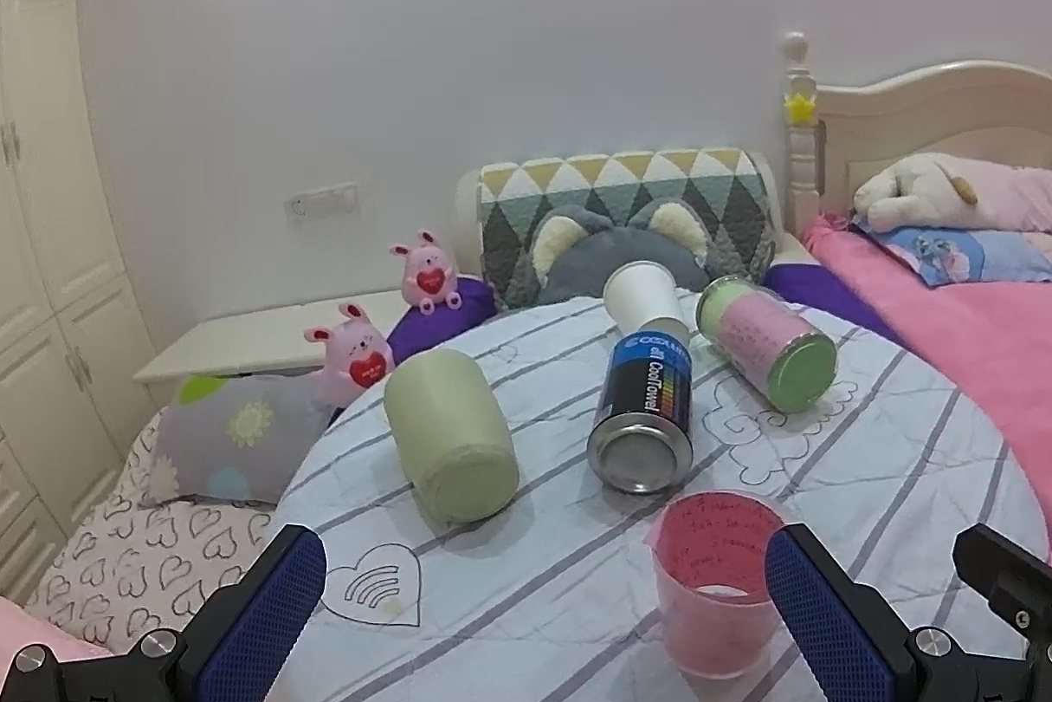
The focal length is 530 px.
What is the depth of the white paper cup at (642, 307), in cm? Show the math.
Actual size ≈ 6.2 cm
Endpoints: (612, 317), (678, 297)
Size in pixels = √((678 - 612)² + (317 - 297)²) = 69 px
Depth = focal length · actual size / size in pixels = 530 · 6.2 / 69 = 47.6 cm
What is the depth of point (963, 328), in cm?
70.1
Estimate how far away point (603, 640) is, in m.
0.234
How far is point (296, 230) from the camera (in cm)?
141.3
